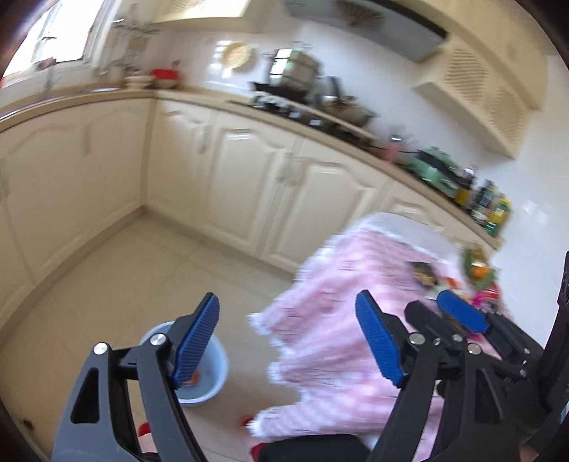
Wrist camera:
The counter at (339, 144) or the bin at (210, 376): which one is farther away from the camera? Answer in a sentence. From the camera's viewpoint, the farther of the counter at (339, 144) and the bin at (210, 376) is the counter.
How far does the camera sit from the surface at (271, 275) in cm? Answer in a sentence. The estimated depth of the surface at (271, 275) from the camera is 123.0 cm.
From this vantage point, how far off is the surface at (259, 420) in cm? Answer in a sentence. The camera sees the surface at (259, 420) at a depth of 38.3 cm.
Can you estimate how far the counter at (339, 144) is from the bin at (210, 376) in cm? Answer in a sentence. The segment joining the bin at (210, 376) and the counter at (339, 144) has a length of 102.0 cm.
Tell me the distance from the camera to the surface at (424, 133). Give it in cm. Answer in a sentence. The camera's distance to the surface at (424, 133) comes out to 111.7 cm.
